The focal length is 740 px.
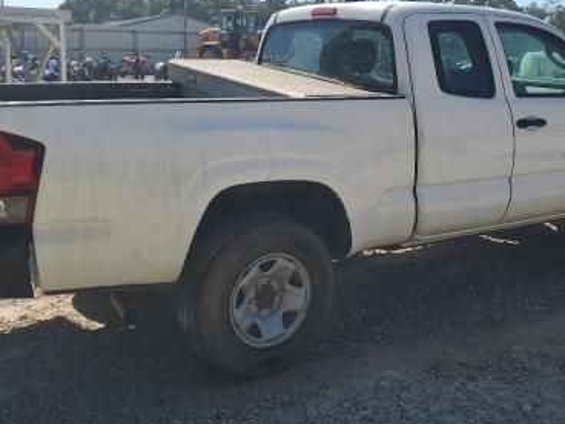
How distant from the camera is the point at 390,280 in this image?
5.73 m

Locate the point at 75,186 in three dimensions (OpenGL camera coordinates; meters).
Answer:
(-0.91, 0.11, -3.38)

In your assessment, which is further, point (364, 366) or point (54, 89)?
point (54, 89)

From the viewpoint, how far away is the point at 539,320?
16.2ft

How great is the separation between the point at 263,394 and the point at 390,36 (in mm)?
2249

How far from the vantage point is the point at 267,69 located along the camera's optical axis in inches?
209

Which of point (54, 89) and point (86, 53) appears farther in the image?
point (86, 53)

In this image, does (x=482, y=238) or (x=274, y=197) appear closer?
(x=274, y=197)

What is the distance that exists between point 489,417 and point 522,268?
2.60 meters

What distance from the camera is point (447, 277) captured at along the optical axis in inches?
228

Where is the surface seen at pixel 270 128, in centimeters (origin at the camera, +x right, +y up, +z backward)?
(-6, 43, -378)

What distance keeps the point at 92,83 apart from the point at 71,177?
228cm

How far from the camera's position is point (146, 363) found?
434 centimetres

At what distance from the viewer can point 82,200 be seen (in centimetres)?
341

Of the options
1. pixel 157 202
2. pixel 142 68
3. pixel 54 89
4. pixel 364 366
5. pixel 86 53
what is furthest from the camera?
pixel 86 53

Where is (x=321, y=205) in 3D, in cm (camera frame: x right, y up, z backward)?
(22, 4, -422)

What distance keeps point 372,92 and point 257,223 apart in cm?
120

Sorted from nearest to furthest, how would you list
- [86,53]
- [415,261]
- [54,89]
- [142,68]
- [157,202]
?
[157,202] → [54,89] → [415,261] → [142,68] → [86,53]

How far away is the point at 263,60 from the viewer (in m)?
5.77

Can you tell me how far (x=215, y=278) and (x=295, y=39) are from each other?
238 centimetres

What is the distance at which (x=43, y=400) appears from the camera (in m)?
3.92

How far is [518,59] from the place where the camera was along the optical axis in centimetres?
503

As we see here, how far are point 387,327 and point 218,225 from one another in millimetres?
1544
